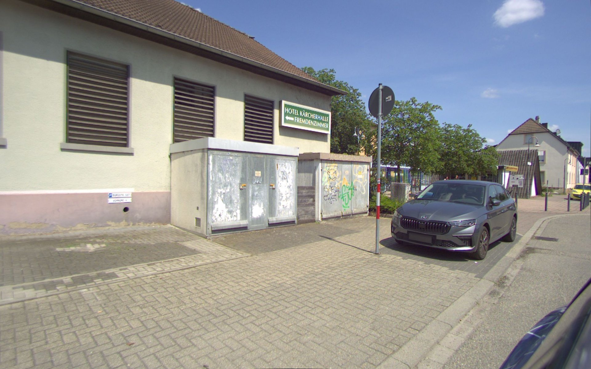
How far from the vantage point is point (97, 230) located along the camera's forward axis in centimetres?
722

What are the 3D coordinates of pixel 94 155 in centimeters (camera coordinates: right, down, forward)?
(-476, -60, 736)

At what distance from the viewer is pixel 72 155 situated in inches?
278

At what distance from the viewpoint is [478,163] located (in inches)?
904

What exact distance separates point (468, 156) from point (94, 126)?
23.1 metres

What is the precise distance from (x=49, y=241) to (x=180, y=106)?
4.60 meters

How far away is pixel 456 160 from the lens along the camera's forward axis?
22.4m

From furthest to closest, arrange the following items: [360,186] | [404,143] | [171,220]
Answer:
1. [404,143]
2. [360,186]
3. [171,220]

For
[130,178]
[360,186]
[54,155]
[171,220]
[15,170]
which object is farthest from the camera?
[360,186]

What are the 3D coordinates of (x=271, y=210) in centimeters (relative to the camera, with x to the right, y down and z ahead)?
(-53, 77, 825)

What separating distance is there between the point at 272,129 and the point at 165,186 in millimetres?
4309

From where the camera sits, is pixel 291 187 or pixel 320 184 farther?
pixel 320 184

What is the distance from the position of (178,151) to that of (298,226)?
3.83m

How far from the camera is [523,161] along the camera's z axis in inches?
1071

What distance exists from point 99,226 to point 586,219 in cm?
1644

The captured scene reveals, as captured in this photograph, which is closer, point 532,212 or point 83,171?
point 83,171

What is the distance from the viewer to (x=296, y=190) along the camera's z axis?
29.1 ft

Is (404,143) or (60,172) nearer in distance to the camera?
(60,172)

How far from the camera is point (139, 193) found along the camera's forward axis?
8020 millimetres

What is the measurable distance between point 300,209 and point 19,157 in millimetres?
6720

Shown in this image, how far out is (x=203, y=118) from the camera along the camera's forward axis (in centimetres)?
932

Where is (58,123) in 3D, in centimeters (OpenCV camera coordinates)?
(-525, -125, 687)

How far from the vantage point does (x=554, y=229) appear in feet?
30.7
